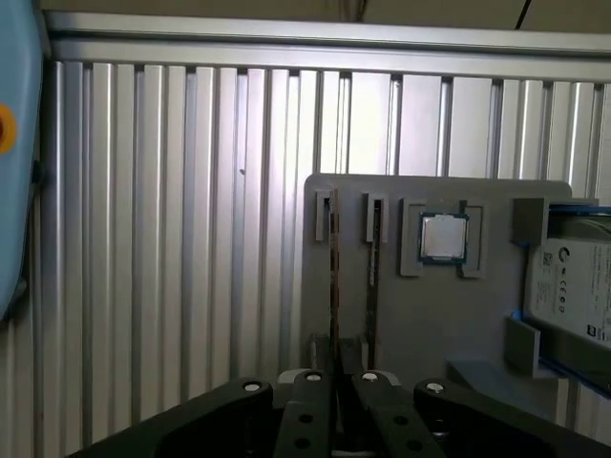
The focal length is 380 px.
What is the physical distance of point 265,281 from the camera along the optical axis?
0.972 ft

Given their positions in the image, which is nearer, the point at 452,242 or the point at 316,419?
the point at 316,419

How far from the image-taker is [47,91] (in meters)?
0.286

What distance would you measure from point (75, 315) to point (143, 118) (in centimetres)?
16.5

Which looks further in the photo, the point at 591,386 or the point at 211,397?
the point at 591,386

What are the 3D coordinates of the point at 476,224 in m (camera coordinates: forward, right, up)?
(0.278, 0.126, 0.006)

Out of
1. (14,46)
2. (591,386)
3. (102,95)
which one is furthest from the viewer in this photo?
(102,95)

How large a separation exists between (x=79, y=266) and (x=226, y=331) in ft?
0.416

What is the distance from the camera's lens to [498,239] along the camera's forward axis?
288mm

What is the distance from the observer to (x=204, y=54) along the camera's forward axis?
0.287 m

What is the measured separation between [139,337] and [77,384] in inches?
2.53

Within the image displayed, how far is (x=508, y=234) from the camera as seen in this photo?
0.288m

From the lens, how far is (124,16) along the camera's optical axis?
0.930 ft

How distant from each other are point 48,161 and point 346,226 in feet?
0.774

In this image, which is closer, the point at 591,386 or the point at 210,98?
the point at 591,386

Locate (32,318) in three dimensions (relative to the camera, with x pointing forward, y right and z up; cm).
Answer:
(29.8, -21.8, -6.8)

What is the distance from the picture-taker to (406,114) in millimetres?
289

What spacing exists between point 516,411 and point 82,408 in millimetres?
328

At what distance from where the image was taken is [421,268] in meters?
0.281

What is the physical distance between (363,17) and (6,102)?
26.0 cm

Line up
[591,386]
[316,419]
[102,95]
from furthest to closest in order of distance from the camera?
[102,95] > [591,386] > [316,419]

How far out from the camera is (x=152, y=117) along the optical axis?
0.949 ft

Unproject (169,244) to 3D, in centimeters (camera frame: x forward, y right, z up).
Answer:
(29.5, -10.7, -0.9)
